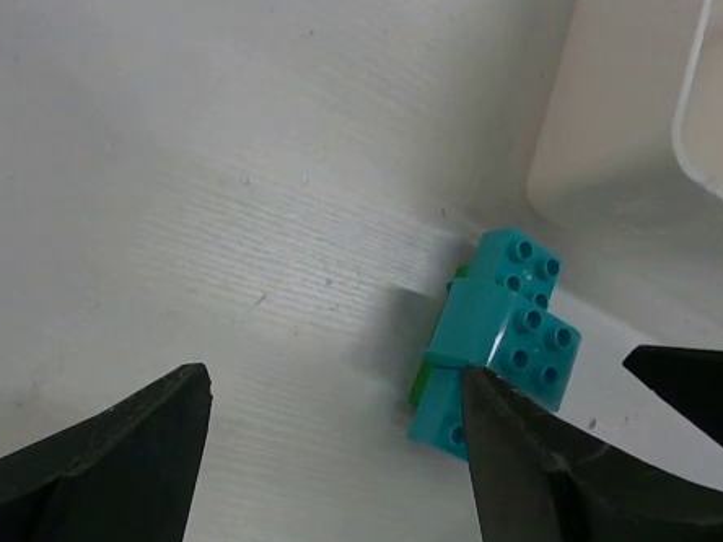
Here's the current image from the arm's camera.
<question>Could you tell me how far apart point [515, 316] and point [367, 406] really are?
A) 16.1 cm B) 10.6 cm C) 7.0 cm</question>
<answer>C</answer>
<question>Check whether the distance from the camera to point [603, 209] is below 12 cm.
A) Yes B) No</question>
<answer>B</answer>
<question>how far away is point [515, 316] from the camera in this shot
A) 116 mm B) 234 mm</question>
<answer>B</answer>
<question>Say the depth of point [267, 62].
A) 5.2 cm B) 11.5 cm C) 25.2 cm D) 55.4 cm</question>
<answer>C</answer>
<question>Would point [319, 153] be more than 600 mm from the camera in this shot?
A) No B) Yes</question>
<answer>A</answer>
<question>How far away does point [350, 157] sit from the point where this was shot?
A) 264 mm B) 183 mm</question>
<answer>A</answer>
